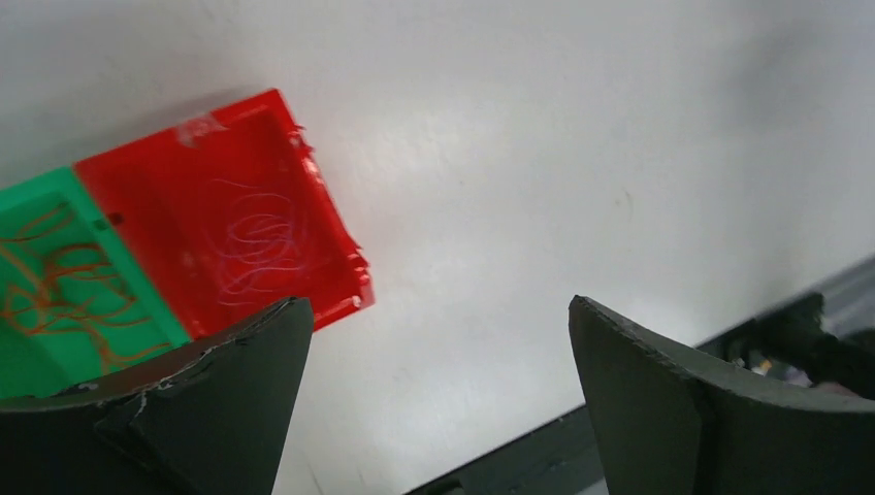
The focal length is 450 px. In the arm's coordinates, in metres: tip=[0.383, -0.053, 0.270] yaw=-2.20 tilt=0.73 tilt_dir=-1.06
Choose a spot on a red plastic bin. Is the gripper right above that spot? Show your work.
Red plastic bin: pixel (207, 191)
Where the gripper would land: (338, 210)
Gap right in the image ≈ -0.097 m
Gap up in the image ≈ 0.019 m
Image right, in the arm's axes = (cos(yaw), sin(yaw)) = (cos(-2.20), sin(-2.20)) = (-0.589, -0.808)
Image up, in the arm's axes = (-sin(yaw), cos(yaw)) = (0.808, -0.589)
Move = gap right × image right + gap up × image up = -0.097 × (-0.589, -0.808) + 0.019 × (0.808, -0.589) = (0.072, 0.067) m
Goal = tip + move = (0.383, -0.053) + (0.072, 0.067) = (0.455, 0.014) m
Distance to move = √(0.072² + 0.067²) = 0.098 m
Lined up (within 0.02 m)? 0.098 ≥ 0.02, so no
